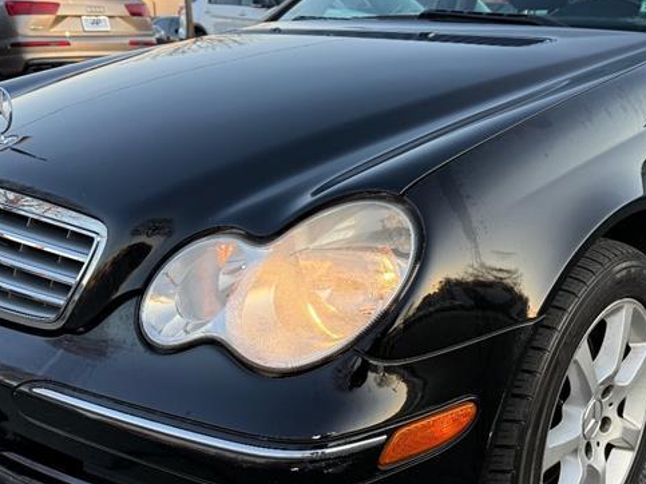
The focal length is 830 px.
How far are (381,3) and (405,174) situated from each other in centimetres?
168

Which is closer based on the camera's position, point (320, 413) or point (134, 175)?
point (320, 413)

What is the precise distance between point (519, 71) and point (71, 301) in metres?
1.09

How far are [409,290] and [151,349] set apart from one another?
1.41ft

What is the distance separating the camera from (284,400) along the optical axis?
1252 mm

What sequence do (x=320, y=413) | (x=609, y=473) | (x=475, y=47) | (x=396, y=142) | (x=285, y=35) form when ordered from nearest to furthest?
(x=320, y=413)
(x=396, y=142)
(x=609, y=473)
(x=475, y=47)
(x=285, y=35)

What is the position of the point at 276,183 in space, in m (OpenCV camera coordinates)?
(-0.08, -0.10, 1.45)

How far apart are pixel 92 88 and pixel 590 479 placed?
1.51 metres

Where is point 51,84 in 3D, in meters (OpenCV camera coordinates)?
(-0.73, -0.43, 2.31)

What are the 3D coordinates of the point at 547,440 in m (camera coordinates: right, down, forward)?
(0.43, 0.38, 1.55)

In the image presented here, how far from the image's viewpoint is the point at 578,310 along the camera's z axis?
1497mm

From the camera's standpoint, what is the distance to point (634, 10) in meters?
2.34

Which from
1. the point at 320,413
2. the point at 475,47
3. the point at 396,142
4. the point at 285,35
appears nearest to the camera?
the point at 320,413

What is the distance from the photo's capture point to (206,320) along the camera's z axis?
53.3 inches

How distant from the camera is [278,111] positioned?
174cm

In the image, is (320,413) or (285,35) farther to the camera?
(285,35)

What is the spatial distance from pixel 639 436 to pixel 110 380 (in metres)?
1.19

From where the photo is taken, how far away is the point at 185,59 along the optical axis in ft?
7.75

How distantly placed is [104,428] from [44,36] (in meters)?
8.02

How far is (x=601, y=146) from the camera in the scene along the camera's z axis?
5.35ft

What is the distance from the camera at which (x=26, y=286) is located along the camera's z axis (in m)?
1.57

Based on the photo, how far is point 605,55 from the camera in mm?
1969

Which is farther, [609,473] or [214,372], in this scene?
[609,473]
